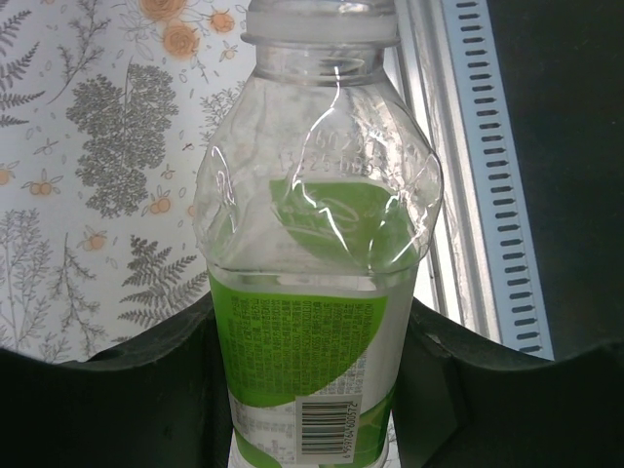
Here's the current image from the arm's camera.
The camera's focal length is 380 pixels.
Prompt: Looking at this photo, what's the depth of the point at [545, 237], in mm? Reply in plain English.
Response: The point at [545, 237] sits 315 mm from the camera.

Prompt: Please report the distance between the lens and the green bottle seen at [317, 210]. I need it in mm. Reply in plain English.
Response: In this image, the depth of the green bottle seen at [317, 210] is roughly 78 mm.

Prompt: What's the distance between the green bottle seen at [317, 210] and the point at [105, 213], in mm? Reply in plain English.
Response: A straight line from the green bottle seen at [317, 210] to the point at [105, 213] would be 280 mm long.

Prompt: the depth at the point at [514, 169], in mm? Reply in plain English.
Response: Judging by eye, the point at [514, 169] is 320 mm from the camera.

